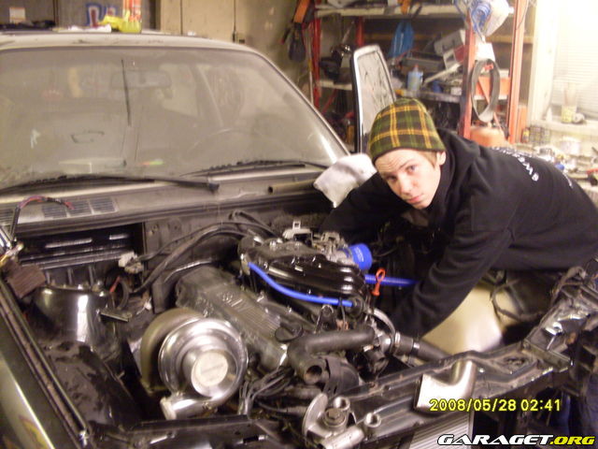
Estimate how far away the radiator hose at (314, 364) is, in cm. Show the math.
Endpoints: (301, 379), (371, 328)
Actual span ~ 19.3 cm
Span in pixels = sqrt((371 - 301)**2 + (379 - 328)**2) = 87 px
Focal length ~ 660 px
Depth = focal length * actual span / span in pixels = 660 * 19.3 / 87 = 146.4 cm
